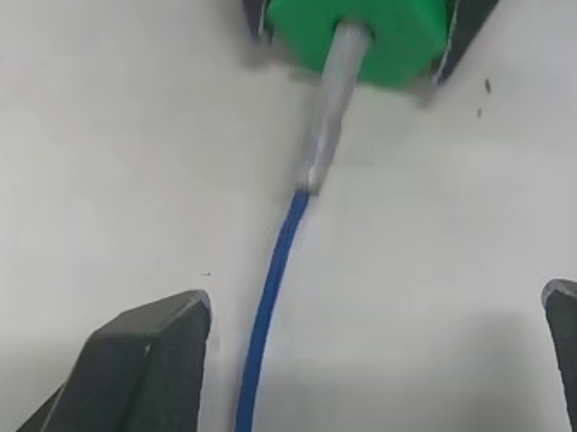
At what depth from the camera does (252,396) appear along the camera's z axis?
0.343ft

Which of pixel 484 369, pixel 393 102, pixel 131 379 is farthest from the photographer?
pixel 393 102

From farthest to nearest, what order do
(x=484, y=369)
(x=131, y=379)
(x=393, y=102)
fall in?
(x=393, y=102)
(x=484, y=369)
(x=131, y=379)

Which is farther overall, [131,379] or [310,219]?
[310,219]

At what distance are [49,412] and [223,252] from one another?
53 millimetres

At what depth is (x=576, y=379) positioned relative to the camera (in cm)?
8.4

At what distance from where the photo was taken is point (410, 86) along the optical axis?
0.130m

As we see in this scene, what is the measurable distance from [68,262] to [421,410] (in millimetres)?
63

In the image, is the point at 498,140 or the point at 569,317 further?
the point at 498,140

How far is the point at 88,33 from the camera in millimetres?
134

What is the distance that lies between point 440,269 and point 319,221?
2.2 cm

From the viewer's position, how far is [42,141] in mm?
125

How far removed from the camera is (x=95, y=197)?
0.120 metres

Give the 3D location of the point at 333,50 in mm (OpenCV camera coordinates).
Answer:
(8, -28, 116)

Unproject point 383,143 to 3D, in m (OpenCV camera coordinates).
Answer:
(0.017, -0.013, 0.125)

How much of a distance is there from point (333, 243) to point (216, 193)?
2.2cm

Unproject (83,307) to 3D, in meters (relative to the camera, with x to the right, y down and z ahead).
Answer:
(-0.033, 0.015, 0.112)

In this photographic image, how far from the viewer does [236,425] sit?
103mm

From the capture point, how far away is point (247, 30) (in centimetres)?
13.5

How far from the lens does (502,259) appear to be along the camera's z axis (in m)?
0.115

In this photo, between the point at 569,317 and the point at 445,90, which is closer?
the point at 569,317
